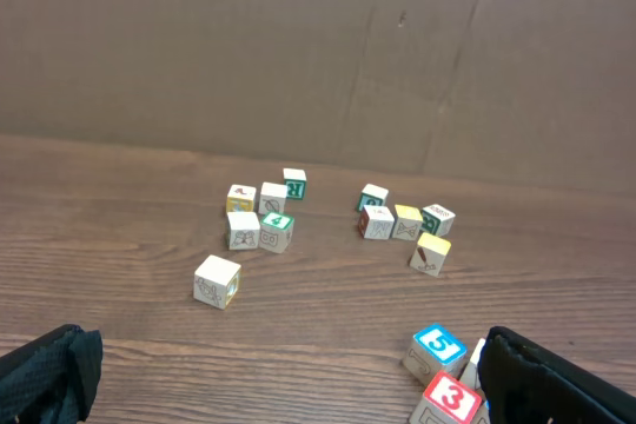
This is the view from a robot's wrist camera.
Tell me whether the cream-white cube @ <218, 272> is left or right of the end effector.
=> Left.
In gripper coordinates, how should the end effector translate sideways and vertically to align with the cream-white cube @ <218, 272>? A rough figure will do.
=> It's 2 in left and 5 in down.
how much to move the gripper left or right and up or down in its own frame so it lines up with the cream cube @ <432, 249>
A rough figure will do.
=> The gripper should go 6 in right and 5 in down.
